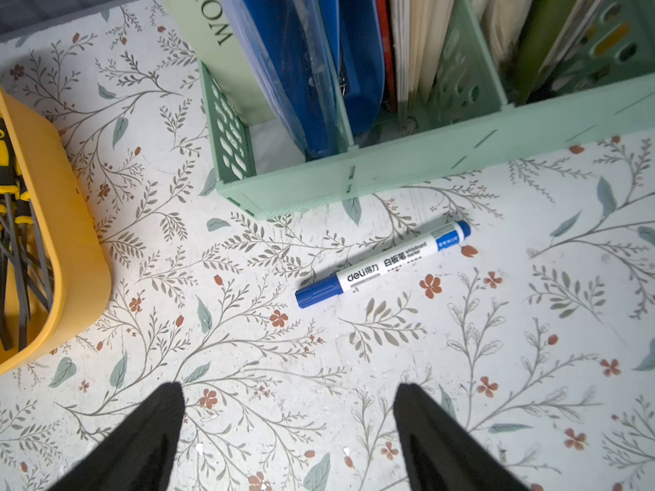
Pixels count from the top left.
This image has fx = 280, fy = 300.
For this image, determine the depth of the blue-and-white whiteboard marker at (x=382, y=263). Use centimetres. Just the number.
23.0
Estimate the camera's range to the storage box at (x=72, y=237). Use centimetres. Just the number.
21.2
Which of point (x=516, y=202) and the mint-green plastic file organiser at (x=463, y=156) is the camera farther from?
point (x=516, y=202)
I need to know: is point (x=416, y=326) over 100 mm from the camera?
Yes.
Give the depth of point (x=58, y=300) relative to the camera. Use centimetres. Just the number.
18.0
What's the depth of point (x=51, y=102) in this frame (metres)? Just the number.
0.272
